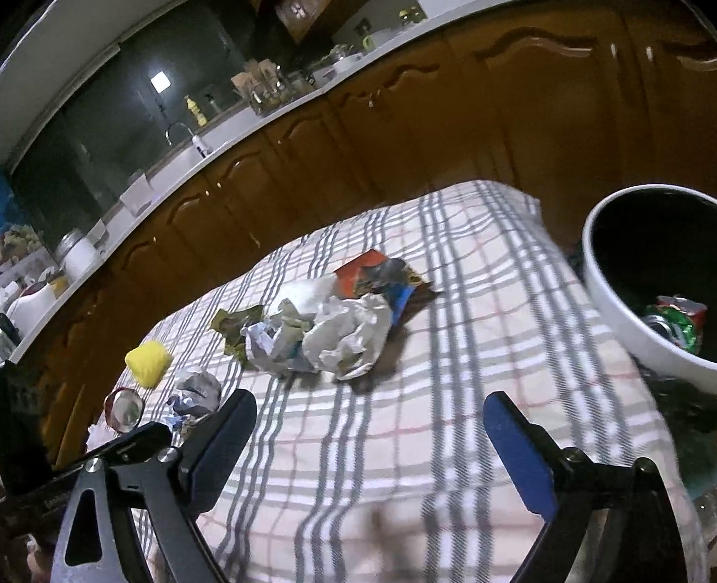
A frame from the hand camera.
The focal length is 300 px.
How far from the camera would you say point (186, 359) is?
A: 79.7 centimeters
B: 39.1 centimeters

B: 39.1 centimeters

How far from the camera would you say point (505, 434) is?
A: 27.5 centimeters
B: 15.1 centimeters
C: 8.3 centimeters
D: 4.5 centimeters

C: 8.3 centimeters

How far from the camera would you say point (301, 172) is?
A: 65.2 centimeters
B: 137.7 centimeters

B: 137.7 centimeters

